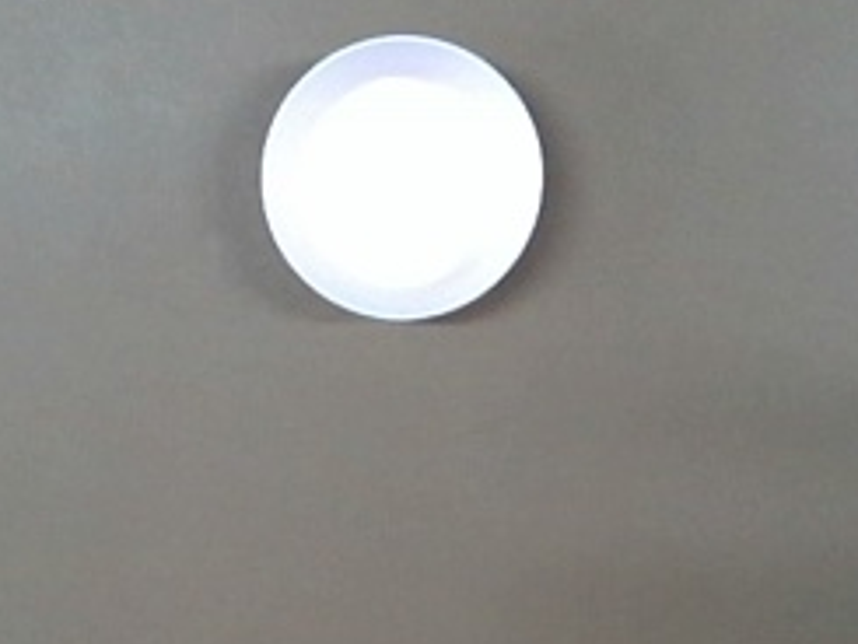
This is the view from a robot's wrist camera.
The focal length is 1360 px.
Question: I'm wondering whether the white bowl is less wide than 9.8 inches. True or false?
Answer: true

Question: Tell me how far into the scene the white bowl sits, measured from the camera.
Answer: about 24.3 inches

